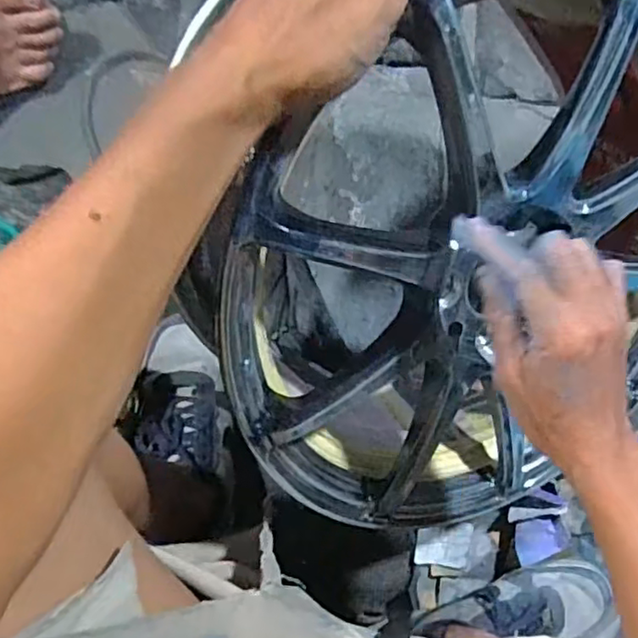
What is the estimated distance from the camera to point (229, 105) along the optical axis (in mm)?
293

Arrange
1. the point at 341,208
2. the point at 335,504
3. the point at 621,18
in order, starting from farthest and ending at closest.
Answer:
the point at 341,208 → the point at 335,504 → the point at 621,18

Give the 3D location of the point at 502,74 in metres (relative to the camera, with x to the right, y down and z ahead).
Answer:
(0.226, -0.288, 0.795)

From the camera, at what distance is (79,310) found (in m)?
0.26

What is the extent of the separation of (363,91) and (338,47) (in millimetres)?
528

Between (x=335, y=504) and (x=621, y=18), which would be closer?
(x=621, y=18)

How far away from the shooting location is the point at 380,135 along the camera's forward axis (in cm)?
78.4

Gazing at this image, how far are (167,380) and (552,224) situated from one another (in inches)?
16.83

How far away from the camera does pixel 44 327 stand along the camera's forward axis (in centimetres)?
25.0

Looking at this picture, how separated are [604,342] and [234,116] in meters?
0.22

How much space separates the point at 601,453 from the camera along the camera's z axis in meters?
0.34

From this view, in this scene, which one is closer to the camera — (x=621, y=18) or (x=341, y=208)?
(x=621, y=18)

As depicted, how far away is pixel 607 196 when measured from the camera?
445 mm

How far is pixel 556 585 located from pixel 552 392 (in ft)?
1.31

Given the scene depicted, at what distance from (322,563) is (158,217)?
49.0 centimetres

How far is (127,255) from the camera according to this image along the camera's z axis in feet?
0.89

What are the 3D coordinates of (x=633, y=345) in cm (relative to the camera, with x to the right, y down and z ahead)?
(30.0, 2.4, 56.8)

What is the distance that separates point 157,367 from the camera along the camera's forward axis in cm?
72.5

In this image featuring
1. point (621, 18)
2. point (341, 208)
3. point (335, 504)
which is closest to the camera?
point (621, 18)

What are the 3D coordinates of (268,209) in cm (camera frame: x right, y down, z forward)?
(-2.2, -5.3, 35.4)

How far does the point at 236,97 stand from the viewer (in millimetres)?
293

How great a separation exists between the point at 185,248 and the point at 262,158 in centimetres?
7.3
